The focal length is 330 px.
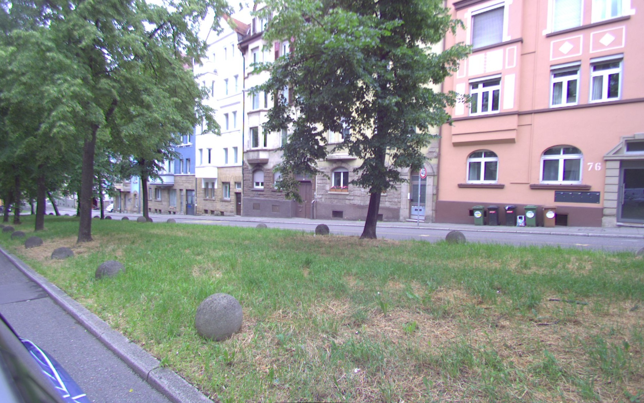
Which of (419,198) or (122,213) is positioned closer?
(419,198)

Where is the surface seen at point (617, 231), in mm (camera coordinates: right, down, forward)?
(10869, 1092, 12097)

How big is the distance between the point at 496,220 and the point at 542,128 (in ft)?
14.3

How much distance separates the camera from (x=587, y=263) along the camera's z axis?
5.11 metres

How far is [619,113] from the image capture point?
13.1m

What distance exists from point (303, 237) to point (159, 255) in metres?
4.04

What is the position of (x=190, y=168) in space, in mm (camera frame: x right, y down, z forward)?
(-13855, -3419, 36748)

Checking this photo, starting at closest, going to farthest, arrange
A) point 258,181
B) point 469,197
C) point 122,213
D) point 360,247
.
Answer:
point 360,247 → point 469,197 → point 258,181 → point 122,213

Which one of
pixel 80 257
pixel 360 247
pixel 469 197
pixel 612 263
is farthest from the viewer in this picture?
pixel 469 197

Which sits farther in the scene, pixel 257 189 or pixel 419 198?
pixel 257 189

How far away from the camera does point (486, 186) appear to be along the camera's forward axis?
16353mm

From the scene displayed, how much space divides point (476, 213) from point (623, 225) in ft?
17.2

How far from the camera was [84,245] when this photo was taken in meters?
10.3

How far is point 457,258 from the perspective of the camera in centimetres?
622

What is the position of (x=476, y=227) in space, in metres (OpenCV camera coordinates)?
(7.39, 1.22, 15.52)

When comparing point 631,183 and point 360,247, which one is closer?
point 360,247

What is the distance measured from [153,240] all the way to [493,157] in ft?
51.5

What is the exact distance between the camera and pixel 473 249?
6.87 meters

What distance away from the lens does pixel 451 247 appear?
24.1 ft

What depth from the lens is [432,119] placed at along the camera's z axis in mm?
7196

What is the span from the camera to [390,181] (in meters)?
7.83

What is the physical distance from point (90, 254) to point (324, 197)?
1597 cm

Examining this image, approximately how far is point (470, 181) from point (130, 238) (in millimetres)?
15445
